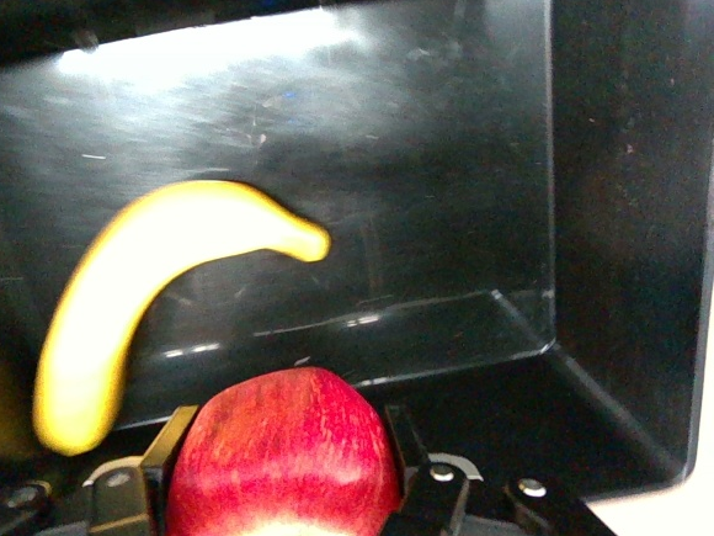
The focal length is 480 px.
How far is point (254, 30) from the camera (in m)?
0.223
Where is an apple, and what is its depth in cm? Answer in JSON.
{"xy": [283, 457], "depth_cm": 11.3}
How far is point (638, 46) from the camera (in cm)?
18.4
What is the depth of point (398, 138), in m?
0.243
